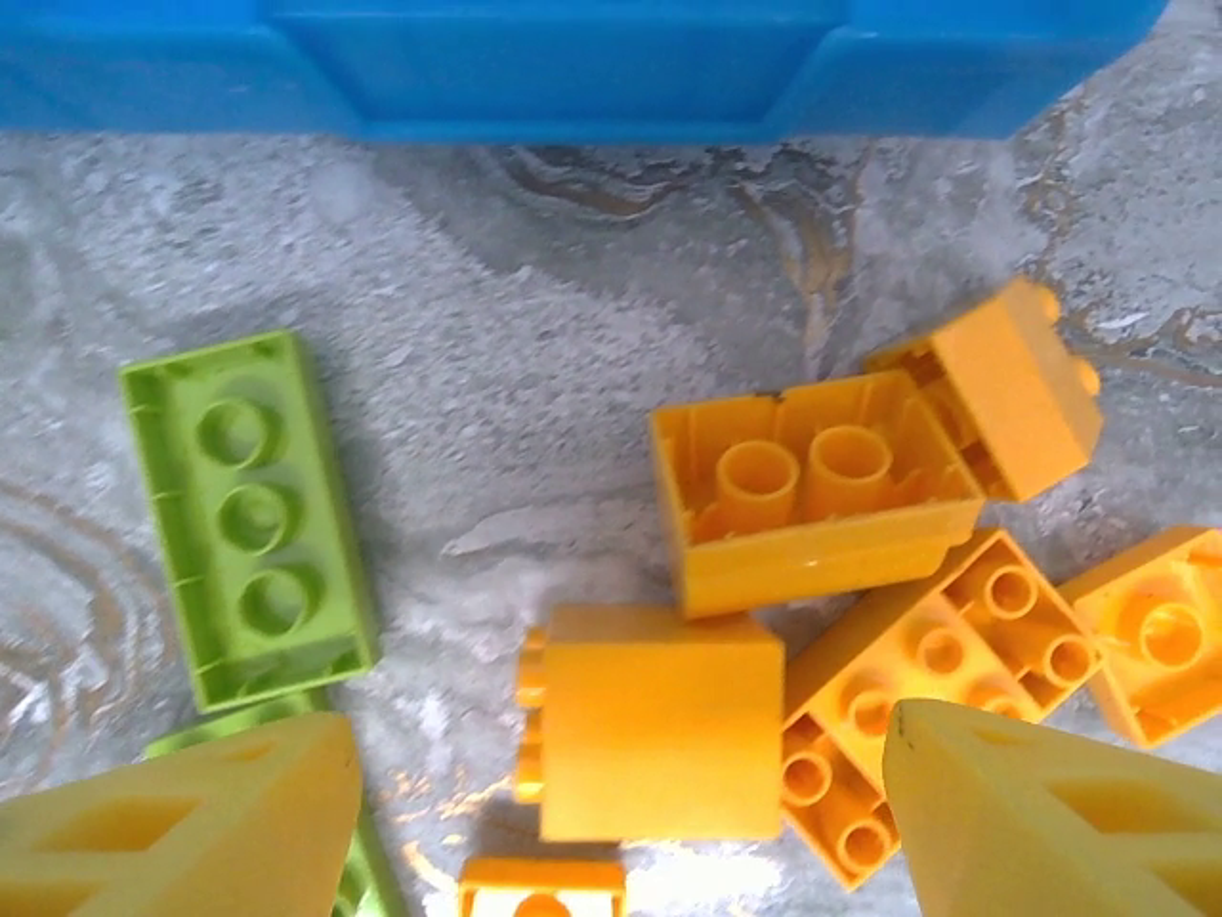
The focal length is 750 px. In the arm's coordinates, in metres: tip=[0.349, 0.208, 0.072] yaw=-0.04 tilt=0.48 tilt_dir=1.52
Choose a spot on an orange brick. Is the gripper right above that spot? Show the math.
Orange brick: at (659, 746)
Going straight down, the gripper lands at: (620, 692)
Offset right in the image ~ 0.005 m
Offset up in the image ~ -0.009 m
Image right, in the arm's axes = (cos(yaw), sin(yaw)) = (cos(-0.04), sin(-0.04)) = (0.999, -0.040)
Image up, in the arm's axes = (-sin(yaw), cos(yaw)) = (0.040, 0.999)
Move = offset right * image right + offset up * image up = 0.005 * (0.999, -0.040) + (-0.009) * (0.040, 0.999) = (0.005, -0.009) m
New position = tip + move = (0.349, 0.208) + (0.005, -0.009) = (0.354, 0.199) m
Distance to move = sqrt(0.005**2 + (-0.009)**2) = 0.010 m
Lined up (within 0.02 m)? 0.010 < 0.02, so yes
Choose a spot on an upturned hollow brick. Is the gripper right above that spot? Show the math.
Upturned hollow brick: at (812, 488)
Going straight down, the gripper lands at: (620, 692)
Offset right in the image ~ 0.033 m
Offset up in the image ~ 0.031 m
Image right, in the arm's axes = (cos(yaw), sin(yaw)) = (cos(-0.04), sin(-0.04)) = (0.999, -0.040)
Image up, in the arm's axes = (-sin(yaw), cos(yaw)) = (0.040, 0.999)
Move = offset right * image right + offset up * image up = 0.033 * (0.999, -0.040) + 0.031 * (0.040, 0.999) = (0.034, 0.030) m
New position = tip + move = (0.349, 0.208) + (0.034, 0.030) = (0.383, 0.238) m
Distance to move = sqrt(0.034**2 + 0.030**2) = 0.045 m
Lined up (within 0.02 m)? 0.045 >= 0.02, so no
